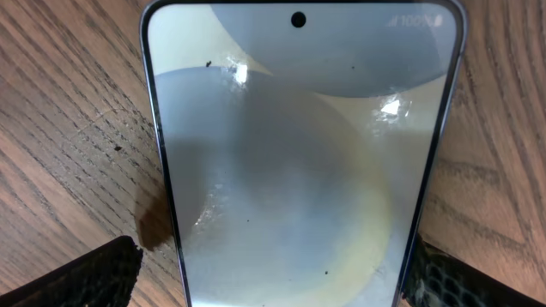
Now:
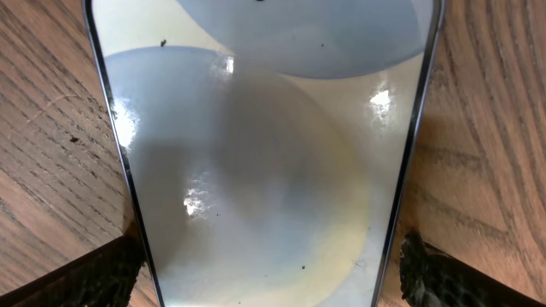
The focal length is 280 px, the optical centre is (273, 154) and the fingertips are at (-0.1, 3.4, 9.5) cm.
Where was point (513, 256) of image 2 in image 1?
[531, 268]
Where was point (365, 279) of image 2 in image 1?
[385, 286]
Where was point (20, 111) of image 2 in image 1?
[72, 121]
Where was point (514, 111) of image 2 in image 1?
[531, 128]
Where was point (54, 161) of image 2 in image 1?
[98, 168]
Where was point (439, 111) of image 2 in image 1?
[458, 127]
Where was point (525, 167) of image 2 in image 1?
[542, 181]
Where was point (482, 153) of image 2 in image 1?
[500, 166]
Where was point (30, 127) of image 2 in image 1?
[79, 136]
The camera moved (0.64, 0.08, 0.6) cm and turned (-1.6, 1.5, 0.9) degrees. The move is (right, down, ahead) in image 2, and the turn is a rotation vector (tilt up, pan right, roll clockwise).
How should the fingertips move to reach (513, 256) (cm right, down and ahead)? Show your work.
Match in image 1: (531, 268)
Lens distortion: small
Corrected for the turn = (531, 268) rotated by (1.6, -1.5, -0.9) degrees = (517, 253)
Shift in x = 517 − 513 = 4 px, too small to triangulate
Estimated depth ≈ 9.7 cm
Right of the camera = (x − centre x) × depth ÷ focal length = (513 − 273) × 9.7 ÷ 280 = 8.3 cm
Down from the camera = (y − centre y) × depth ÷ focal length = (256 − 154) × 9.7 ÷ 280 = 3.5 cm
From the fingertips = (right, down, depth) − fingertips = (8.3, 3.5, 9.7) − (-0.1, 3.4, 9.5) = (8.4, 0.1, 0.2) cm
Between the fingers? no
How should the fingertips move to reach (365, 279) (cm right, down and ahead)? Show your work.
Match in image 1: (385, 286)
Lens distortion: small
Corrected for the turn = (385, 286) rotated by (1.6, -1.5, -0.9) degrees = (377, 274)
Shift in x = 377 − 365 = 12 px
Pixels from centre = 377 − 273 = 104 px
Depth = (focal length × move right − pixels from centre × move ahead) ÷ shift = (280 × 0.64 − 104 × 0.6) ÷ 12 = (179.2 − 62.4) ÷ 12 = 116.8 ÷ 12 = 9.7 cm
Right of the camera = (x − centre x) × depth ÷ focal length = (365 − 273) × 9.7 ÷ 280 = 3.2 cm
Down from the camera = (y − centre y) × depth ÷ focal length = (279 − 154) × 9.7 ÷ 280 = 4.3 cm
From the fingertips = (right, down, depth) − fingertips = (3.2, 4.3, 9.7) − (-0.1, 3.4, 9.5) = (3.3, 0.9, 0.2) cm
Between the fingers? maybe
